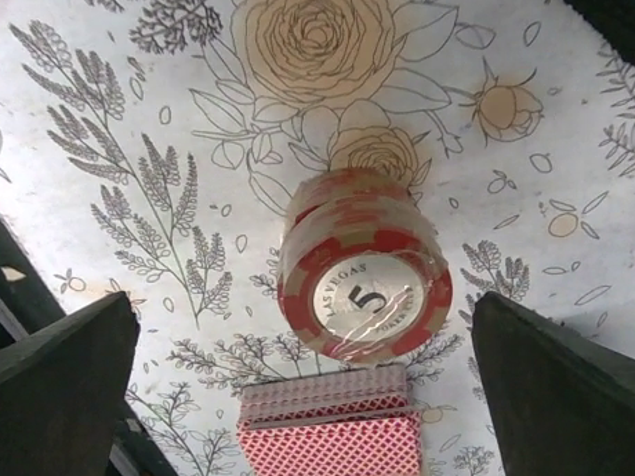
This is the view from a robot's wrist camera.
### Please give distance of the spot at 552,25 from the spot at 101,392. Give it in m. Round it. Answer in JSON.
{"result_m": 0.14}

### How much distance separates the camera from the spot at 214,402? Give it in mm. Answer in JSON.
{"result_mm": 236}

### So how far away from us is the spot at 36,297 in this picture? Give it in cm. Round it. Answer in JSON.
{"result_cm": 21}

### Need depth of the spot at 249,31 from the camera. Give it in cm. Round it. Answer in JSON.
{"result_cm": 15}

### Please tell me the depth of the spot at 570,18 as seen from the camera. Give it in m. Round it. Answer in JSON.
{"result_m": 0.15}

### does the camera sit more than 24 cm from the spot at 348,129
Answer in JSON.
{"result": false}

